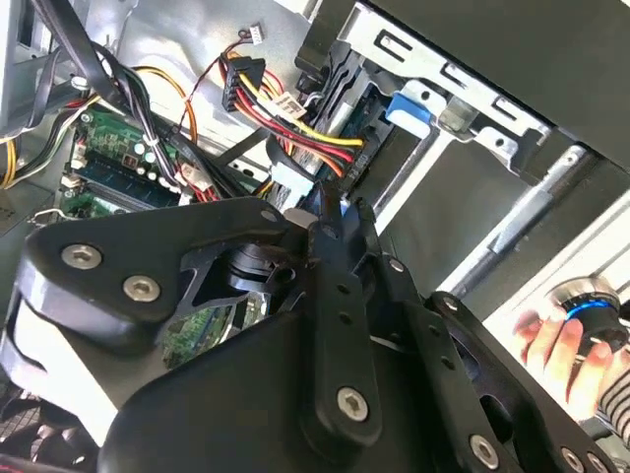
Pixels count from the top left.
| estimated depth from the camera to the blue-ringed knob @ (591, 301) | 14.8 in |
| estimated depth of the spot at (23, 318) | 2.7 in |
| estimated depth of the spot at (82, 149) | 11.7 in |
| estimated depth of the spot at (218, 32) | 10.7 in |
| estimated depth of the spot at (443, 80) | 5.1 in |
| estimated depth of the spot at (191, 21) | 10.6 in |
